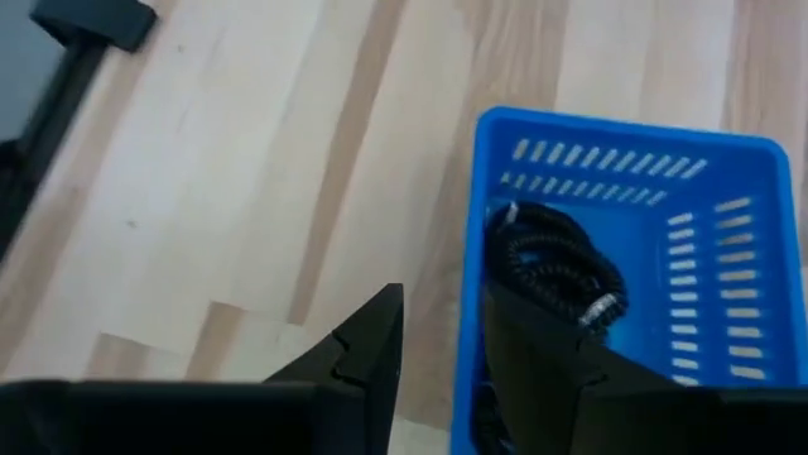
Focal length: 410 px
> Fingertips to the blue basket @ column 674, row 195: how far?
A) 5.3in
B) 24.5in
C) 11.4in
A)
